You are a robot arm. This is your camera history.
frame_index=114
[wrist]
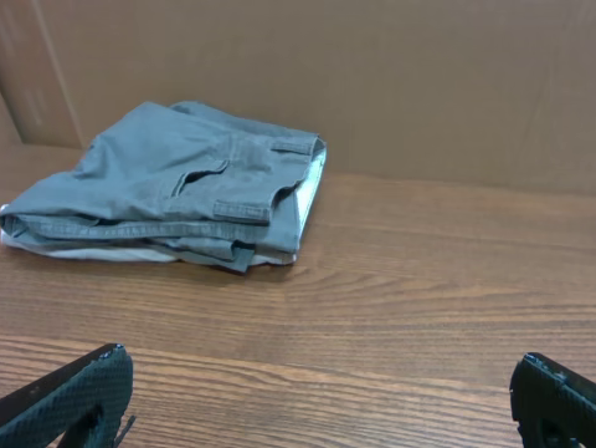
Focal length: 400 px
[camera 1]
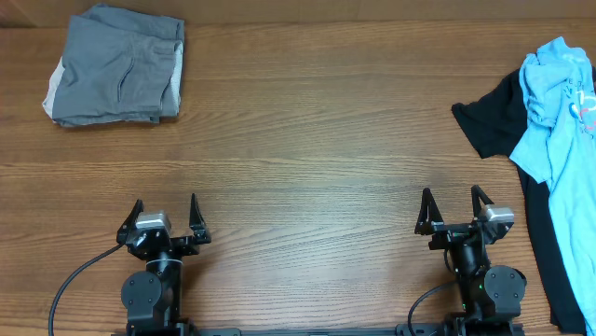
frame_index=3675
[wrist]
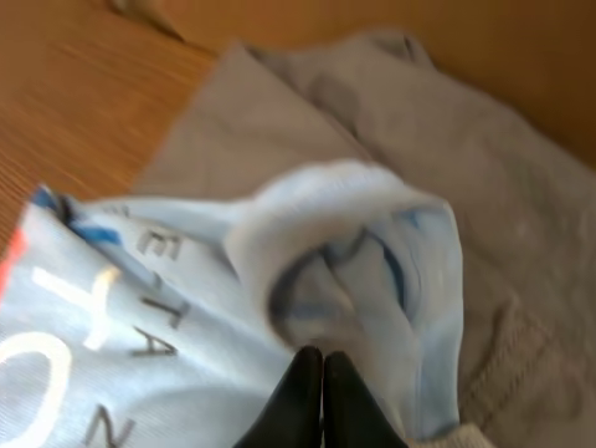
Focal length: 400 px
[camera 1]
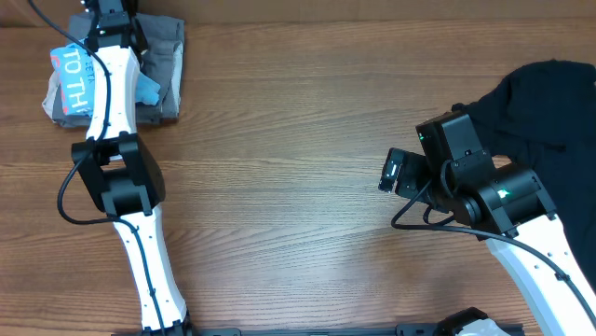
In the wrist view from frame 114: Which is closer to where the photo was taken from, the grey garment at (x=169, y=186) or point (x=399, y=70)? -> The grey garment at (x=169, y=186)
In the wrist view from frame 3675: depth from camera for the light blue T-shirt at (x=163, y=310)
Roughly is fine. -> 130 mm
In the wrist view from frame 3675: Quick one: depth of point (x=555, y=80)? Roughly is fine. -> 138 mm
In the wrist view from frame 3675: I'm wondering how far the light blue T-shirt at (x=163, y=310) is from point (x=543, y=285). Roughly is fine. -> 124 mm
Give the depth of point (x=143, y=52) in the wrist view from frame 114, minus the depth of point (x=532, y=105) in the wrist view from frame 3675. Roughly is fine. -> 410 mm
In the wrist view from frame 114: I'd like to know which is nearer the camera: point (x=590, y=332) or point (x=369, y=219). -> Point (x=590, y=332)
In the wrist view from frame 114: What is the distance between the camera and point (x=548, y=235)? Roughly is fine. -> 465 mm
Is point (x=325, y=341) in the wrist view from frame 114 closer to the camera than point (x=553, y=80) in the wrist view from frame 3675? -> No
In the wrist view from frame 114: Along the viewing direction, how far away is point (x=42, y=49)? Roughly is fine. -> 583 mm
